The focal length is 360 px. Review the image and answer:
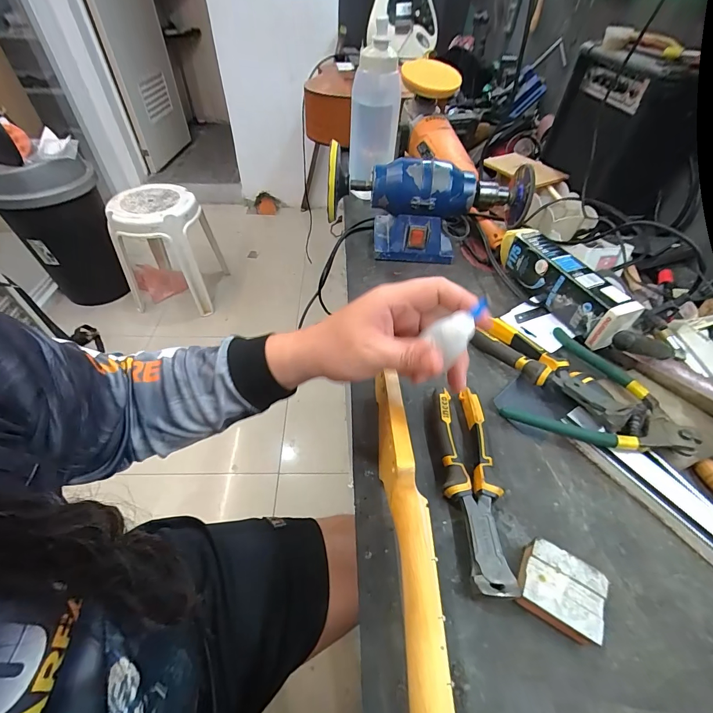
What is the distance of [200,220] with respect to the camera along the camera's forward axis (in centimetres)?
157.9

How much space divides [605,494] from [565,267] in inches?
11.63

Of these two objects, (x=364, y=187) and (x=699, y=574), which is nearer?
(x=699, y=574)

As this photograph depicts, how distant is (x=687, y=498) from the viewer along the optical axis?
343 mm

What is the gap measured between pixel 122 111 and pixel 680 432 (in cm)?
296.7

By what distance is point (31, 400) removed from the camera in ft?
0.727

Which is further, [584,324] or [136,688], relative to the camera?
[584,324]

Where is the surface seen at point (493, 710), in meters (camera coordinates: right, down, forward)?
(0.098, 0.253, 0.255)

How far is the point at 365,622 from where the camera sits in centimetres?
28.9

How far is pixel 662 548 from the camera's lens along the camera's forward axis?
329 mm

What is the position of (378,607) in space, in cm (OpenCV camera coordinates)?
(1.8, 20.6, 29.2)

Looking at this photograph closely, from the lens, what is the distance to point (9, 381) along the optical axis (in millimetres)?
207

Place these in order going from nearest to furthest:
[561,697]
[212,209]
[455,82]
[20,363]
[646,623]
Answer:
1. [20,363]
2. [561,697]
3. [646,623]
4. [455,82]
5. [212,209]

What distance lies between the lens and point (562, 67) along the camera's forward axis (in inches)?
37.12

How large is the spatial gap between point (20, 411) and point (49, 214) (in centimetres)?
160.7

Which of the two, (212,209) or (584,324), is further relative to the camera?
(212,209)

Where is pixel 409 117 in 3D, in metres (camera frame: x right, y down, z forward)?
(0.114, -0.514, 0.766)

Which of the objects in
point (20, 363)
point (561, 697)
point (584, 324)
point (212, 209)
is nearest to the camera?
point (20, 363)

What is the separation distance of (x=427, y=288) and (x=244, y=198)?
2.357m

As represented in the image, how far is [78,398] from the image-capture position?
275 mm

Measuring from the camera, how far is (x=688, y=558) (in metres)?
0.325

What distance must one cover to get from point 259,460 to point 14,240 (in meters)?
1.282

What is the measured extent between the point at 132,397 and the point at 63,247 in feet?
4.988
